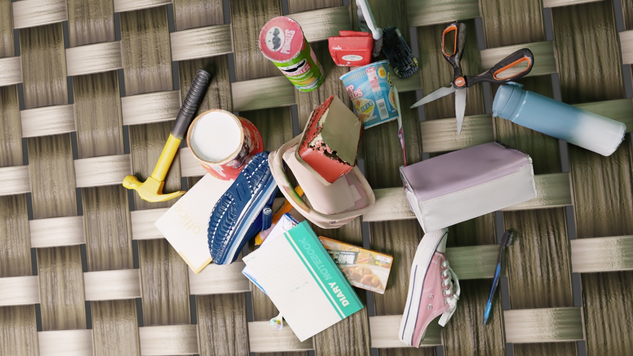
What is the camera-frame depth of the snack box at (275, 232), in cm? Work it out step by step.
Opposite edges: (287, 213), (253, 284)
Real size parallel to the image plane: about 15.7 cm
Apparent size = sqrt((287 - 253)^2 + (284 - 213)^2) = 79 px
Focal length: about 450 px
Distance = focal length * real size / apparent size = 450 * 15.7 / 79 = 89.4 cm
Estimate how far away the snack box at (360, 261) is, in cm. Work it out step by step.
Opposite edges: (318, 238), (393, 259)
Real size parallel to the image plane: about 15.2 cm
Apparent size = sqrt((393 - 318)^2 + (259 - 238)^2) = 78 px
Distance = focal length * real size / apparent size = 450 * 15.2 / 78 = 87.7 cm
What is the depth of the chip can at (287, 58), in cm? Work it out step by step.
Opposite edges: (272, 18), (310, 91)
Real size parallel to the image plane: about 14.8 cm
Apparent size = sqrt((310 - 272)^2 + (91 - 18)^2) = 82 px
Distance = focal length * real size / apparent size = 450 * 14.8 / 82 = 81.2 cm
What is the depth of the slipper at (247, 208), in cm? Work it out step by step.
Opposite edges: (268, 152), (215, 263)
Real size parallel to the image plane: about 24.2 cm
Apparent size = sqrt((268 - 215)^2 + (263 - 152)^2) = 123 px
Distance = focal length * real size / apparent size = 450 * 24.2 / 123 = 88.5 cm
